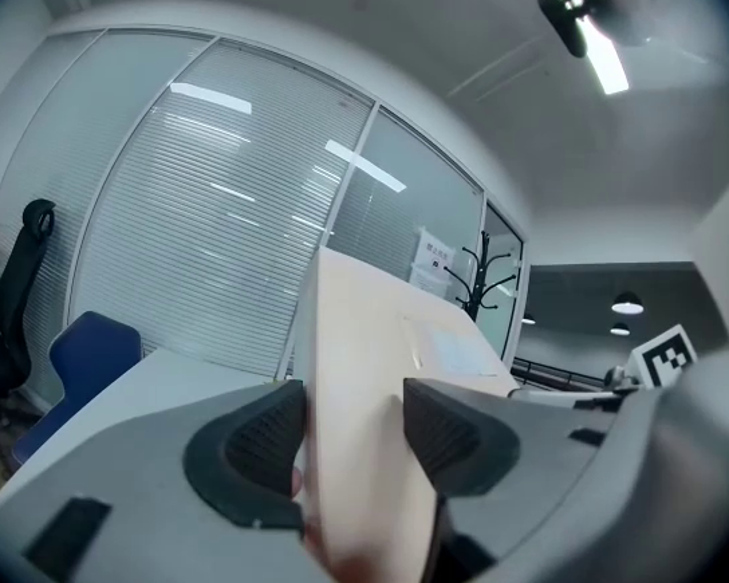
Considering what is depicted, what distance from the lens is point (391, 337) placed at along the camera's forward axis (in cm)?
13.0

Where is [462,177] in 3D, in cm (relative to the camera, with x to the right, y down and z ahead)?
(74.4, -83.3, 129.4)

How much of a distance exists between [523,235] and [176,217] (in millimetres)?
2670

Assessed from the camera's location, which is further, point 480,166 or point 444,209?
point 480,166

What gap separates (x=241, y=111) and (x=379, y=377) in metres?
1.168

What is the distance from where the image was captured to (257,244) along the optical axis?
2.452 feet

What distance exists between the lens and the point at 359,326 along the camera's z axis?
0.403 feet

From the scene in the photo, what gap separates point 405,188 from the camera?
1062 mm

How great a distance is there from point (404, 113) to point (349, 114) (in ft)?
1.414

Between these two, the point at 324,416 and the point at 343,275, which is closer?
the point at 324,416

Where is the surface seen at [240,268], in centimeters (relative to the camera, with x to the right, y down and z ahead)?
(-49.7, -8.7, 72.3)

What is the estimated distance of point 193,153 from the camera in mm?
568

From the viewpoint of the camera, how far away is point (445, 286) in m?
1.220

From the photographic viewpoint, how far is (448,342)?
0.155 metres

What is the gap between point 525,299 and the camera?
5.890 ft

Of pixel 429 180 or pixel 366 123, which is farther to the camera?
pixel 429 180

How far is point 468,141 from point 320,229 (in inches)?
59.32

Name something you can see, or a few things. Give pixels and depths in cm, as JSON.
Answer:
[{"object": "folder", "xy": [362, 337], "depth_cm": 11.9}]
